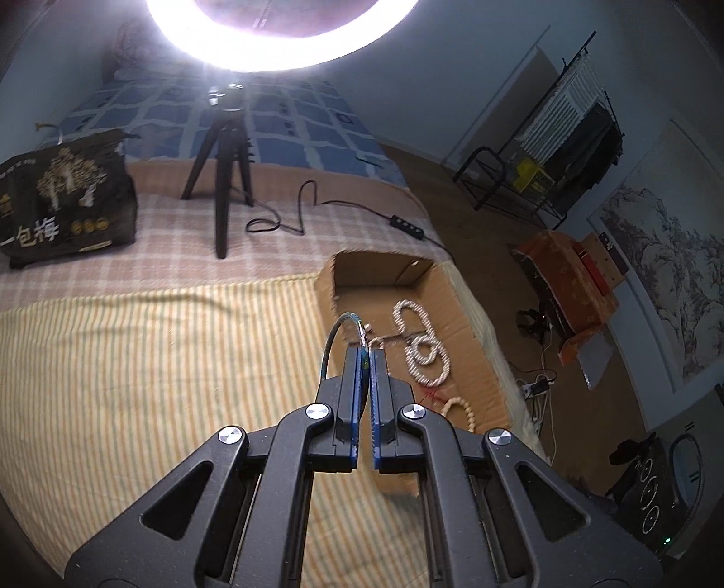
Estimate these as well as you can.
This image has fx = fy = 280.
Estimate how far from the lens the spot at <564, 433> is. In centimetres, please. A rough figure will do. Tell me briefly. Close to 90 centimeters.
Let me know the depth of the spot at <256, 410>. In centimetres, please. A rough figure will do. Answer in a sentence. It's 23 centimeters away.
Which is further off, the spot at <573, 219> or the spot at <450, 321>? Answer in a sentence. The spot at <573, 219> is the more distant one.
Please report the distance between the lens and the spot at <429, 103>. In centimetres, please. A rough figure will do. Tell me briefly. Maybe 154 centimeters.
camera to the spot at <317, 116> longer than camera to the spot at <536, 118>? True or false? False
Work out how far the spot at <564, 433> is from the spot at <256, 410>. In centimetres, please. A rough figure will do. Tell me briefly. About 136 centimeters apart.
